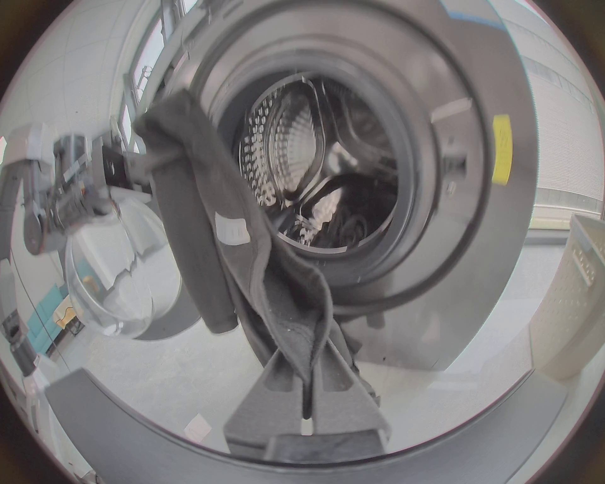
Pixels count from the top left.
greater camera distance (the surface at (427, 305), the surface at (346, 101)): The surface at (346, 101).
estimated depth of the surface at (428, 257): 16.2 cm.
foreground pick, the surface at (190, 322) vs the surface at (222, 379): The surface at (190, 322).
